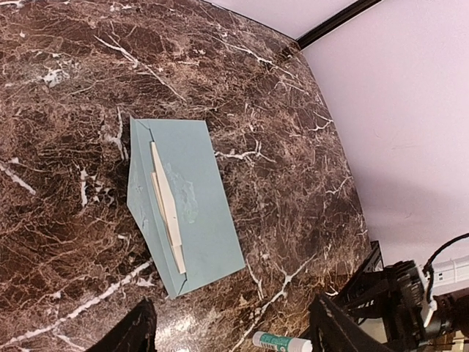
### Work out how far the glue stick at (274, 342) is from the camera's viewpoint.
About 27.9 cm.

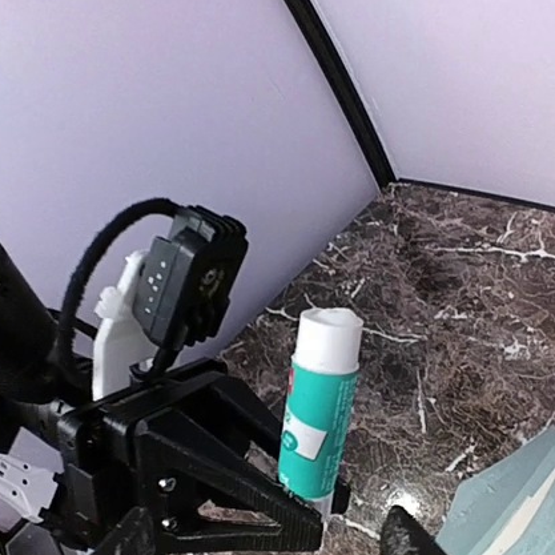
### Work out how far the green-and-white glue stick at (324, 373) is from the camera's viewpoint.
About 14.5 cm.

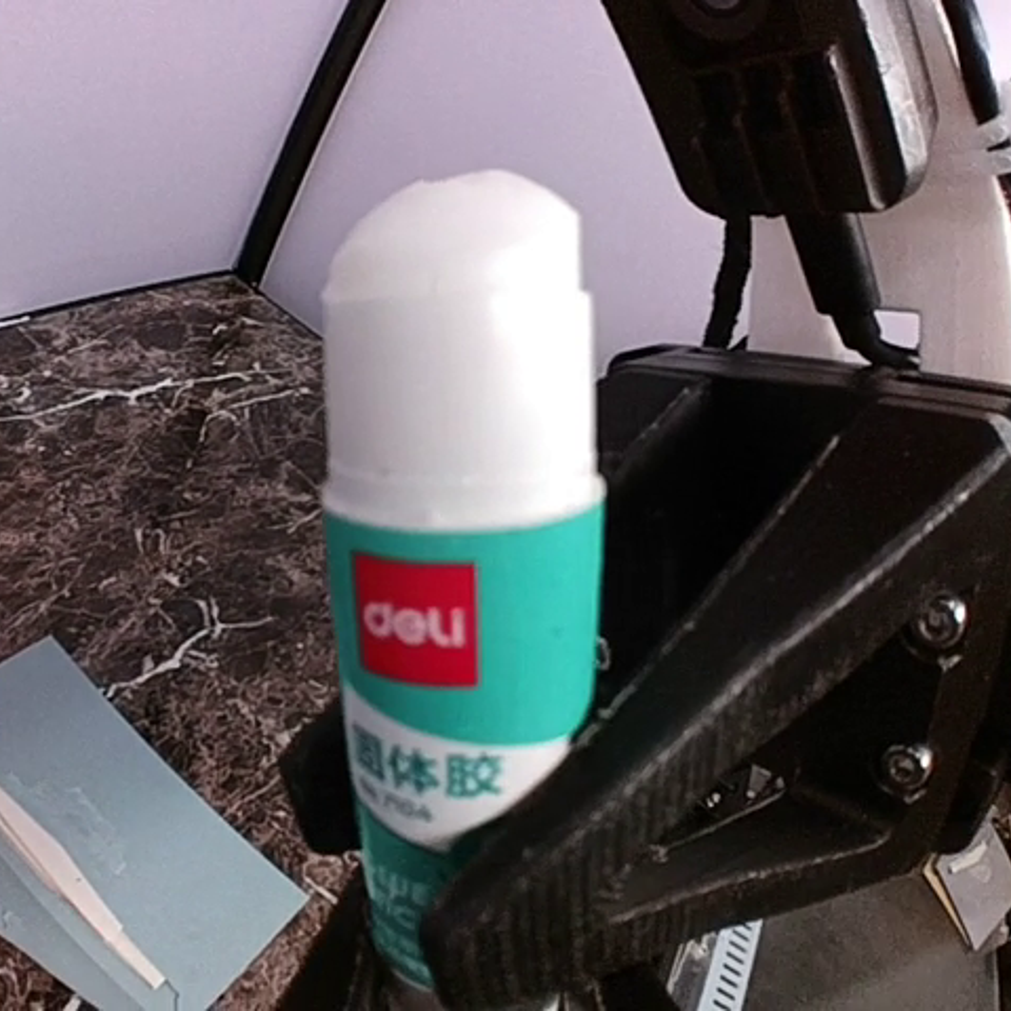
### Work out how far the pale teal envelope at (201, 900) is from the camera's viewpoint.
About 32.0 cm.

